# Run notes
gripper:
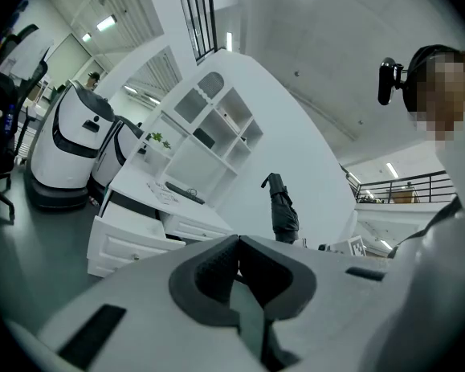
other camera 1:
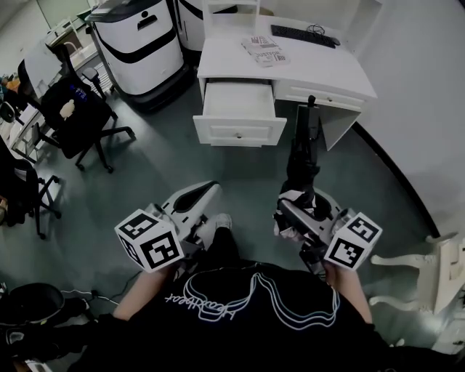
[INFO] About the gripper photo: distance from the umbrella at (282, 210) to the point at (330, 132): 6.40 m
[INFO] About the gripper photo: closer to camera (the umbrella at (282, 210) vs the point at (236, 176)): the umbrella at (282, 210)
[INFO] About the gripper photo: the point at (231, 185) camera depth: 1.36 m
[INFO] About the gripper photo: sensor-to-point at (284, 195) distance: 0.23 m
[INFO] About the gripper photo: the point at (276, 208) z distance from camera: 0.22 m
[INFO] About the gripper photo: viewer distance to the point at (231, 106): 1.17 m
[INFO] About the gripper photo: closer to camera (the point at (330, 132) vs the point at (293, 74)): the point at (293, 74)
